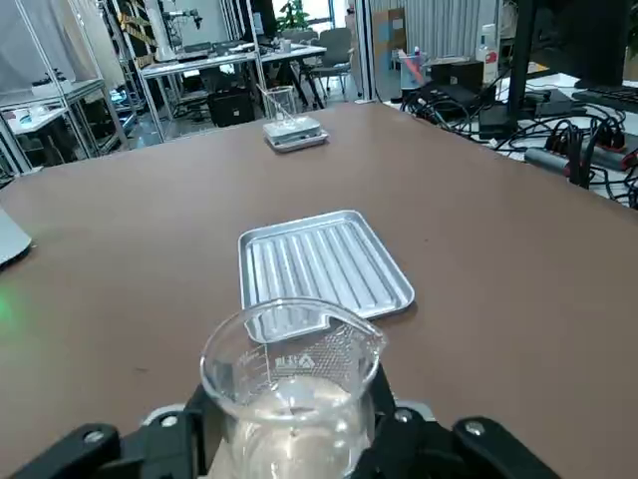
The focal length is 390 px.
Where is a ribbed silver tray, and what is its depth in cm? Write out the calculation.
Pixel: (329, 256)
Edge pixels: (240, 270), (395, 263)
Size in the image = √((395 - 240)² + (270 - 263)²) = 155 px
Actual size ≈ 21.0 cm
Distance from the camera = focal length · actual size / size in the image = 390 · 21.0 / 155 = 52.8 cm
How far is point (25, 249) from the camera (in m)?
0.710
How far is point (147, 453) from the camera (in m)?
0.089
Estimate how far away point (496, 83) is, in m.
1.147
